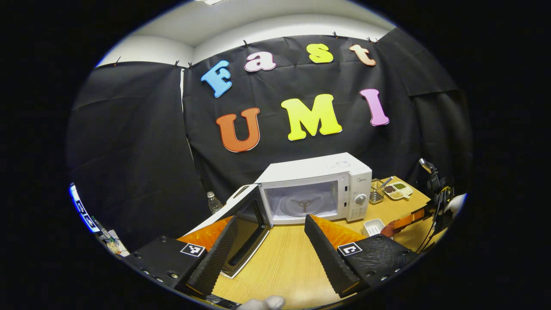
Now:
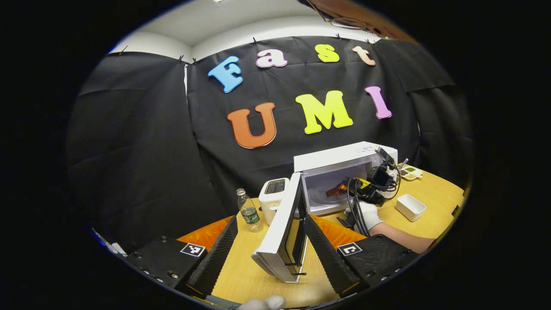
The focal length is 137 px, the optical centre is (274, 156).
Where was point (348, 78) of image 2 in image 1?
[342, 80]
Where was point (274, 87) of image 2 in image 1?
[261, 91]
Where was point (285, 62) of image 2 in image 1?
[273, 65]
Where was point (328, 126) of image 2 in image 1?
[313, 133]
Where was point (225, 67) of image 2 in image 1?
[216, 72]
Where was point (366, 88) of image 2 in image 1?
[361, 92]
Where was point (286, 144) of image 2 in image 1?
[270, 150]
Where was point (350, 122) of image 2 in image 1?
[339, 129]
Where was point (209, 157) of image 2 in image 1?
[200, 158]
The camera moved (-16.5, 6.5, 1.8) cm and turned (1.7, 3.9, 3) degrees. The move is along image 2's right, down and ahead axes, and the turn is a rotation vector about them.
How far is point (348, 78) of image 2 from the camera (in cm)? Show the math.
In image 1: (342, 80)
Lens distortion: too large to triangulate
Estimated depth ≈ 73.8 cm
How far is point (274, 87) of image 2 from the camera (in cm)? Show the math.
In image 1: (261, 91)
Lens distortion: too large to triangulate
Estimated depth ≈ 78.9 cm
